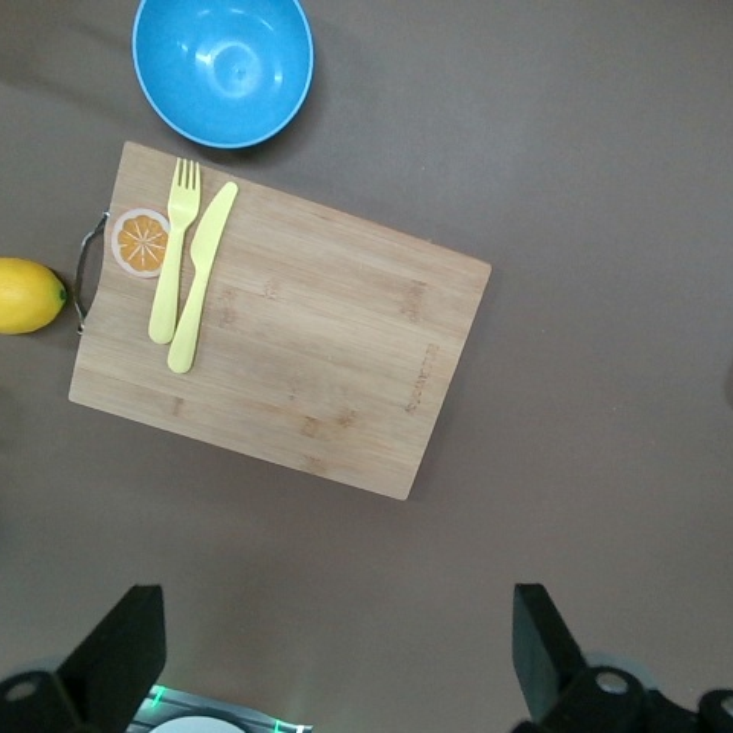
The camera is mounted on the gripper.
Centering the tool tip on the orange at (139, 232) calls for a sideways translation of 19.2 cm to the left.
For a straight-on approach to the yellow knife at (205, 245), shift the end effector 13.7 cm to the left and 14.1 cm up.
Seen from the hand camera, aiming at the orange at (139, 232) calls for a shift up.
